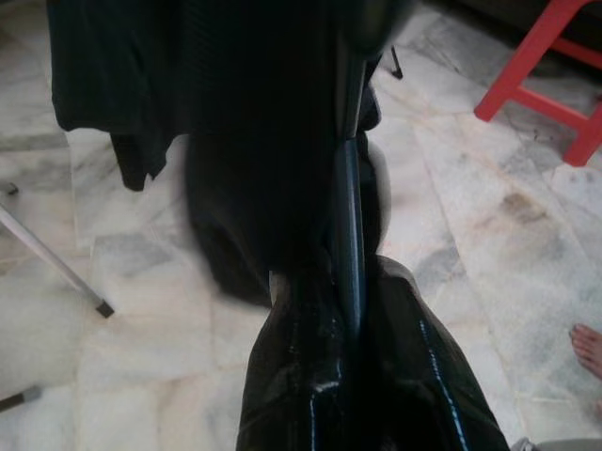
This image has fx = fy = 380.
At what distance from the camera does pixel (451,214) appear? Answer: ~0.971 m
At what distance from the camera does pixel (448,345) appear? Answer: ~0.061 m
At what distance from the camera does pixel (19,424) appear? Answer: ~0.691 m
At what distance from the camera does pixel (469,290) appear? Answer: ~0.867 m
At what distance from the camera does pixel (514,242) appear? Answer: ~0.939 m
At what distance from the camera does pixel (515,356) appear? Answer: ~0.793 m
